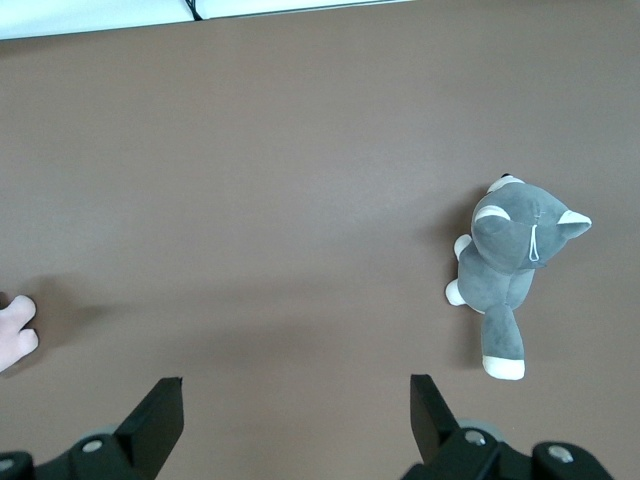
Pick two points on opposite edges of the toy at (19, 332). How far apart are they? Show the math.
Physical size ≈ 10.0 cm
Edge pixels: (19, 296), (19, 359)
Apparent size = 359 − 296 = 63 px
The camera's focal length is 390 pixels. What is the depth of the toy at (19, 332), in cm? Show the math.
Distance from the camera = focal length × physical size ÷ apparent size = 390 × 10.0 ÷ 63 = 61.9 cm
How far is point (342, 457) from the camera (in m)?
0.630
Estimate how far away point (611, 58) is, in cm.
59.1
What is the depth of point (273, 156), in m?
0.613
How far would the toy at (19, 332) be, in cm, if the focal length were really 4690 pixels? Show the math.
Distance from the camera = focal length × physical size ÷ apparent size = 4690 × 10.0 ÷ 63 = 744.4 cm
